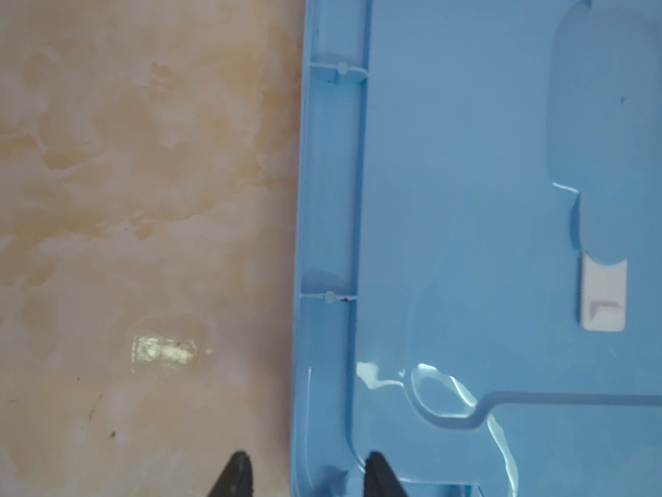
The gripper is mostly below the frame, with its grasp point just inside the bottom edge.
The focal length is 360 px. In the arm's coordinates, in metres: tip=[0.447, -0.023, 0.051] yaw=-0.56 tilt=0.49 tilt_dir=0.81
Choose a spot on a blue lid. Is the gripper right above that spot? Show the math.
Blue lid: pixel (470, 172)
Going straight down, the gripper lands at: (291, 424)
Gap right in the picture ≈ 0.068 m
Gap up in the picture ≈ 0.085 m
Picture right, in the arm's axes = (cos(yaw), sin(yaw)) = (cos(-0.56), sin(-0.56)) = (0.847, -0.531)
Picture up, in the arm's axes = (-sin(yaw), cos(yaw)) = (0.531, 0.847)
Move = gap right * picture right + gap up * picture up = 0.068 * (0.847, -0.531) + 0.085 * (0.531, 0.847) = (0.103, 0.036) m
New position = tip + move = (0.447, -0.023) + (0.103, 0.036) = (0.550, 0.013) m
Length of the move = sqrt(0.103^2 + 0.036^2) = 0.109 m
Lined up (within 0.02 m)? 0.109 >= 0.02, so no
